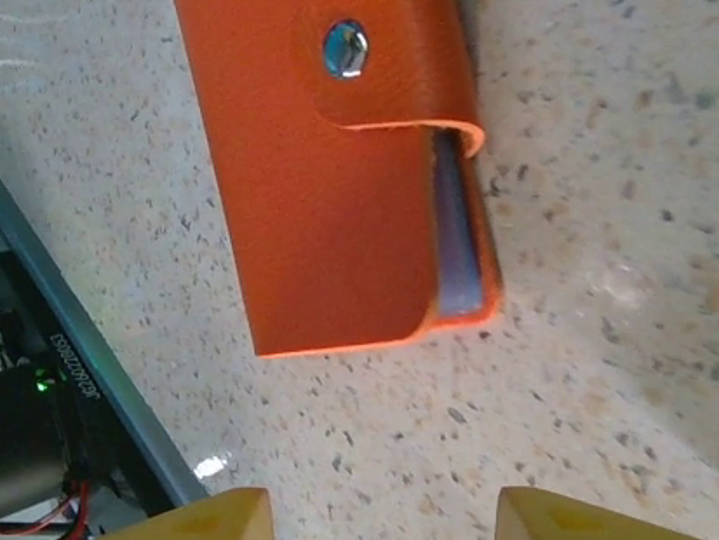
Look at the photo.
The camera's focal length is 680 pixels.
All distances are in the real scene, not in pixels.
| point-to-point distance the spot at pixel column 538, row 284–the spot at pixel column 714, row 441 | 36 millimeters |
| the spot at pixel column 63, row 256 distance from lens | 301 millimeters |
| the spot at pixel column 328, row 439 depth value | 174 millimeters |
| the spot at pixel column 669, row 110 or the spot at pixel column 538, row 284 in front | The spot at pixel column 669, row 110 |
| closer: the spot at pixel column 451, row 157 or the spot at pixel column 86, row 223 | The spot at pixel column 451, row 157 |
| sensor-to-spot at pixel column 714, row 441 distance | 99 millimeters |
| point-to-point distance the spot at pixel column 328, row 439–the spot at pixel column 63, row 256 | 183 millimeters |
